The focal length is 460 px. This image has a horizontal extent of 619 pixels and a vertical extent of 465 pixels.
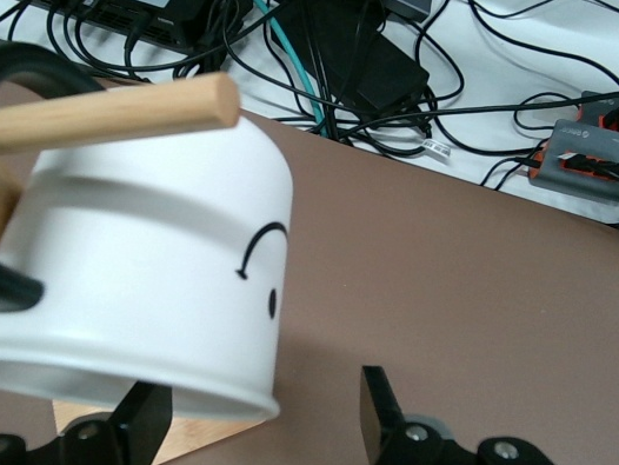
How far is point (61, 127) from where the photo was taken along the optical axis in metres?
0.09

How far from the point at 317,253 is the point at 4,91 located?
0.38 meters

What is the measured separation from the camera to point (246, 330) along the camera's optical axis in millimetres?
121

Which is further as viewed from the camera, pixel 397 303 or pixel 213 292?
pixel 397 303

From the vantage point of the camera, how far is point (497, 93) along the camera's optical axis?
542 millimetres

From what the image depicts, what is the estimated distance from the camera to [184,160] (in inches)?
4.84

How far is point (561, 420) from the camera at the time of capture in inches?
15.22

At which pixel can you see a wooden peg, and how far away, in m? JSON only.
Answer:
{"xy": [112, 113], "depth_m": 0.081}

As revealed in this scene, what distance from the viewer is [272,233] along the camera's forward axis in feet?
0.46

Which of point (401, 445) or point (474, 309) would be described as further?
point (474, 309)

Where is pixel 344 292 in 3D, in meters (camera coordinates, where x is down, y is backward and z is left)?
(0.054, -0.416, -0.031)

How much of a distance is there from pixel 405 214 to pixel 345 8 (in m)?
0.26

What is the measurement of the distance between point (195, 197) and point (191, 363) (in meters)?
0.04

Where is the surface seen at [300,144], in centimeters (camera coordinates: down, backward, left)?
(-9.2, -47.4, 1.0)

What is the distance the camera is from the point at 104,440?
0.350 ft

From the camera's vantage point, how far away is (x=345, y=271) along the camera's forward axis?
1.390 ft

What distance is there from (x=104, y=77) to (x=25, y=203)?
418 mm

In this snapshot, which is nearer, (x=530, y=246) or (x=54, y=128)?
(x=54, y=128)

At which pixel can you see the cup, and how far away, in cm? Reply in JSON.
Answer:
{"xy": [137, 258], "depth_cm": 10.9}
